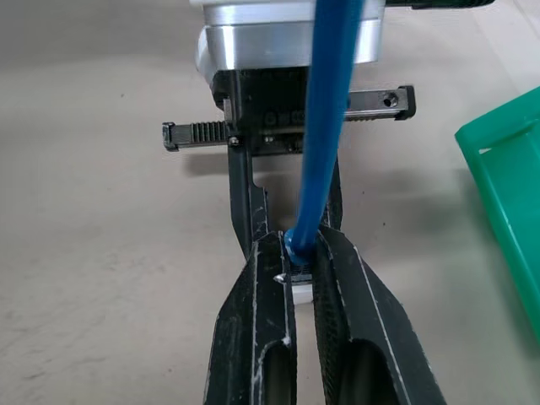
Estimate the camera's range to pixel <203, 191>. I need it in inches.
roughly 6.4 inches
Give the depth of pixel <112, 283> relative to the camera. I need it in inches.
roughly 5.7 inches
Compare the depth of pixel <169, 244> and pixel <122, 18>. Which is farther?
pixel <122, 18>
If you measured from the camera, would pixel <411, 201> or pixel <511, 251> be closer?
pixel <511, 251>
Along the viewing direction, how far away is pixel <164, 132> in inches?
roughly 5.7 inches
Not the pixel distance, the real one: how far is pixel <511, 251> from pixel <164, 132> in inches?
roughly 6.2 inches
